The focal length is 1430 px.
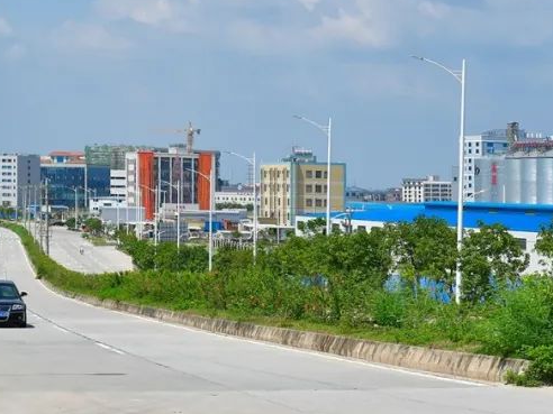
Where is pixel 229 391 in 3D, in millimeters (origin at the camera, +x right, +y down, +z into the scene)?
(-648, 2564, 20023)

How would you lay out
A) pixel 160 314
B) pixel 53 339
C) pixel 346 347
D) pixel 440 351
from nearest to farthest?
pixel 440 351 → pixel 346 347 → pixel 53 339 → pixel 160 314

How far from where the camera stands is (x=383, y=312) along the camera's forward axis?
99.6ft

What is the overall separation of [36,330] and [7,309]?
2.49 metres

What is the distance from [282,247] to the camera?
6015cm

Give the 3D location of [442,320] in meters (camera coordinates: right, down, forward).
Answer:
(3.11, 2.13, 26.97)

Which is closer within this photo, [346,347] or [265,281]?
[346,347]

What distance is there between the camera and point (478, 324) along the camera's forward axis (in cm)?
2436

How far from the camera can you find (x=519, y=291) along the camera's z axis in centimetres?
2193

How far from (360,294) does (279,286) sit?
7279mm

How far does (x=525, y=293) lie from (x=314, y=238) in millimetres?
32015

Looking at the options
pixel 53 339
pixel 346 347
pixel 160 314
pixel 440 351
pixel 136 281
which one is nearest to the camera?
pixel 440 351

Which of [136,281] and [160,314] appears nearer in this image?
[160,314]

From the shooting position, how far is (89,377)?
22.3 meters

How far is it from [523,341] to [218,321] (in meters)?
20.6

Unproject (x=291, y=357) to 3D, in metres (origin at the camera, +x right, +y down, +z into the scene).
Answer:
(0.30, 3.00, 28.64)

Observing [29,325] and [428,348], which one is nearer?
[428,348]

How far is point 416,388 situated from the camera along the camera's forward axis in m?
20.6

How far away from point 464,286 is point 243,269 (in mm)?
12641

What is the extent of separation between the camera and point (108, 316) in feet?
180

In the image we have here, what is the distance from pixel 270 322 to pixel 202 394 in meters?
17.2

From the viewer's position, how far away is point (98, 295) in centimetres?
7206

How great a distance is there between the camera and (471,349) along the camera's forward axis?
23.4 meters
